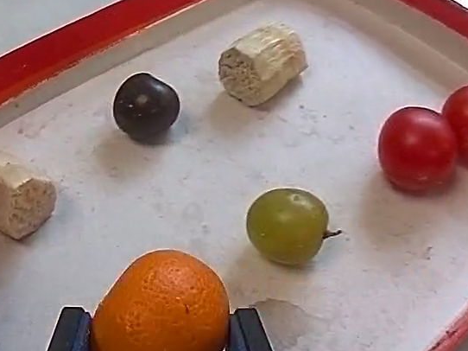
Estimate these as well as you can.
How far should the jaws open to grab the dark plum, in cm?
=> 2.8
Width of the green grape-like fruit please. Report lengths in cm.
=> 2.7
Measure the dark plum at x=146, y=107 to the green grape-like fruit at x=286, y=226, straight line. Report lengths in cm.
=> 7.8
